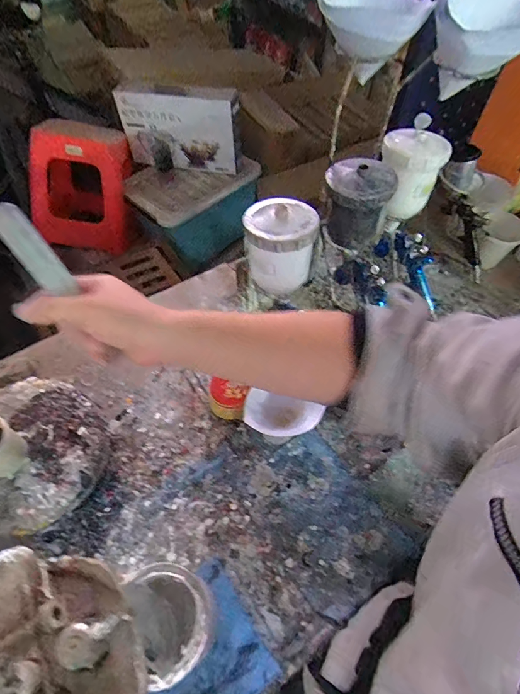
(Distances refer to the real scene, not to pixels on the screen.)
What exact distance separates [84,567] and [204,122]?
1.53 metres

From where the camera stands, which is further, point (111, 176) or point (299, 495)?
point (111, 176)

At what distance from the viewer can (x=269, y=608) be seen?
0.53 m

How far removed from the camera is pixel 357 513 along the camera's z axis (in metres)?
0.59

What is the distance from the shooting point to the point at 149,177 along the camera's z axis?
1.52m

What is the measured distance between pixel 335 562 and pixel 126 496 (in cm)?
33.4

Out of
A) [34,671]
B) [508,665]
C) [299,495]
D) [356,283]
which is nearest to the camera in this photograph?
[34,671]

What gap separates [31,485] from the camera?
0.56 meters

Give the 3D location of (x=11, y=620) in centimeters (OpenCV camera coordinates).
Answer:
(-14.9, 16.3, 23.1)

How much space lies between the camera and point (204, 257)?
159.2 centimetres

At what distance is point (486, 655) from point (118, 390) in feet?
2.10

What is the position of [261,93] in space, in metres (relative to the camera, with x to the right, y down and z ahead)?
(0.007, -1.184, 1.804)

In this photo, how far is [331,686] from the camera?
1.330ft

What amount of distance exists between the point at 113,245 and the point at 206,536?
4.420 ft

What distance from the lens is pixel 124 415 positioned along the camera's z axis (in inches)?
27.42

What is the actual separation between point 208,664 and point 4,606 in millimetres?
370

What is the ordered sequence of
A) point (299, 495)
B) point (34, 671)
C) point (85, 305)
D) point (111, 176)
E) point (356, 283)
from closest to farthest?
point (34, 671)
point (85, 305)
point (299, 495)
point (356, 283)
point (111, 176)

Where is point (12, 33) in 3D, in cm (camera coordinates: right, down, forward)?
(-75.7, -96.0, 118.4)

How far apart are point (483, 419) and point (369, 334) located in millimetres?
132

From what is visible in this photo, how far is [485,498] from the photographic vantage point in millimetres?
268

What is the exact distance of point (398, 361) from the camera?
1.163 ft

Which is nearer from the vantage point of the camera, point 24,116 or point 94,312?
point 94,312

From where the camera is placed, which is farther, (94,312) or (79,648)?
(94,312)
